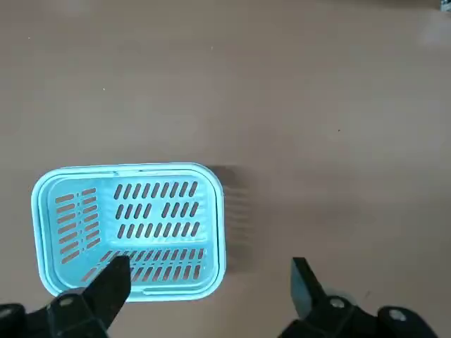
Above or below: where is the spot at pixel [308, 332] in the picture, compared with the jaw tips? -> below
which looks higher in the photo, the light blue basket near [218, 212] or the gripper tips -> the light blue basket near [218, 212]
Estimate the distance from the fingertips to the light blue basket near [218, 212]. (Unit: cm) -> 29.6
